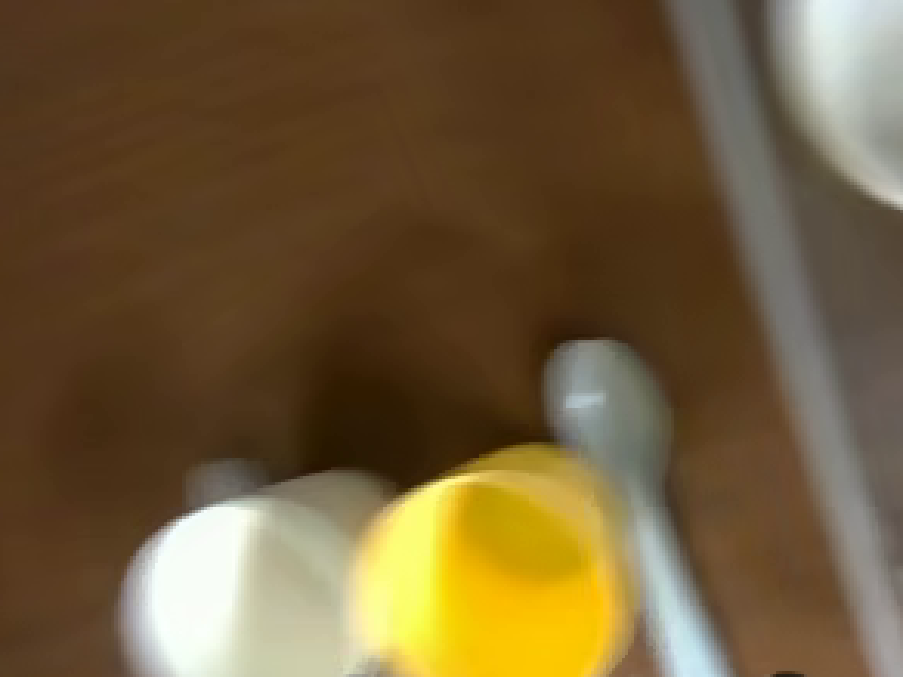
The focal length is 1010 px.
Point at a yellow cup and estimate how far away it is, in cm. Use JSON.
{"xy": [493, 588], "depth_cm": 33.2}
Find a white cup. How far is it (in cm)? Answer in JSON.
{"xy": [239, 582], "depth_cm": 33.1}
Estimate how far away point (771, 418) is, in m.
0.367
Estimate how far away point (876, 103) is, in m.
0.299
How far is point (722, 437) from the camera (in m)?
0.371
